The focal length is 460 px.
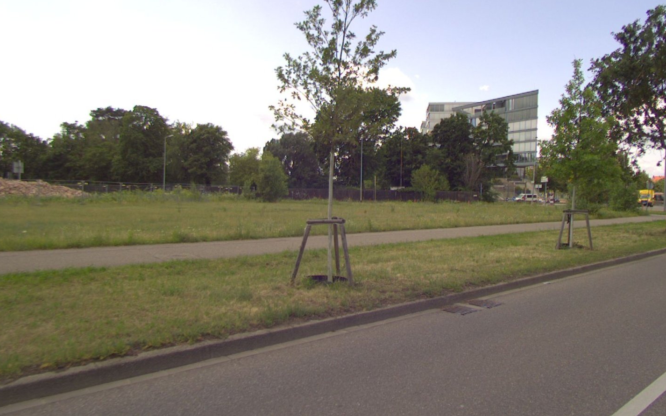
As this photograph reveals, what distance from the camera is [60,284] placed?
7139mm

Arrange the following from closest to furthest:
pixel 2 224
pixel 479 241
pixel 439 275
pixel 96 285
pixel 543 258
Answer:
pixel 96 285
pixel 439 275
pixel 543 258
pixel 479 241
pixel 2 224

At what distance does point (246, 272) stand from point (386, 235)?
7.97 metres

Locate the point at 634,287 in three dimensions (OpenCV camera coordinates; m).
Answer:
(5.38, 1.36, 8.39)

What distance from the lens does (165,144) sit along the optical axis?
7544 centimetres

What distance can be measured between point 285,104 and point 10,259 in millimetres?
6362

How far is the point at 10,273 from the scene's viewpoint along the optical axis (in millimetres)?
7391

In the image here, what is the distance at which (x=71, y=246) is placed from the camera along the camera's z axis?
35.4 ft

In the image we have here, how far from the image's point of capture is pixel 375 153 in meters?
77.9

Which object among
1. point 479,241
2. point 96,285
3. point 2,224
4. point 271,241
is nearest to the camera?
point 96,285

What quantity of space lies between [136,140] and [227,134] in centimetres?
1442

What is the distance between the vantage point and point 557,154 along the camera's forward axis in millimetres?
13380

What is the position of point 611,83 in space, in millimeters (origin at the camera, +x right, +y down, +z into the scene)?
(11583, -4984, 19421)

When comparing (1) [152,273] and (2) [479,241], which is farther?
(2) [479,241]

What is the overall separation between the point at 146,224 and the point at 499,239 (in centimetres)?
1325

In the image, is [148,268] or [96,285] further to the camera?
[148,268]

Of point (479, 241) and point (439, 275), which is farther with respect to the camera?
point (479, 241)

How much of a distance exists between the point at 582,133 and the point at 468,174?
66178 millimetres

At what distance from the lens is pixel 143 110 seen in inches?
3024

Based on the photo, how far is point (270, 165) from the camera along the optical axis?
51638 mm

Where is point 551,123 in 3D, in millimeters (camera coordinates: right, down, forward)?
(6300, -2337, 13451)

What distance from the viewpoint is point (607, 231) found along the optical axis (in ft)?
66.7

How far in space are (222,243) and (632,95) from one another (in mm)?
18897
